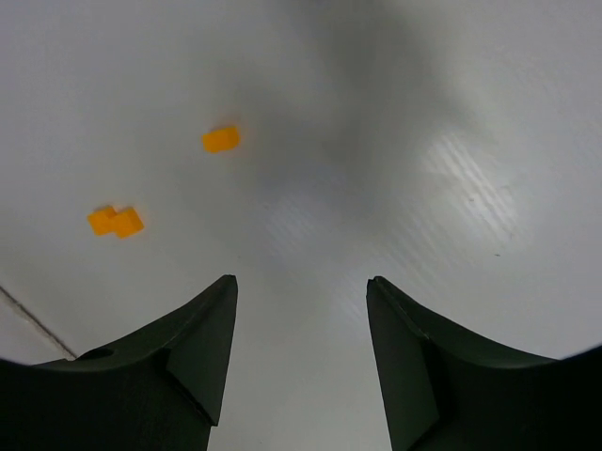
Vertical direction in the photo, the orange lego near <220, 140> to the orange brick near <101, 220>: down.
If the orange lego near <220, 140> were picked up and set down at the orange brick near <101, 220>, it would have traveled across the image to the left.
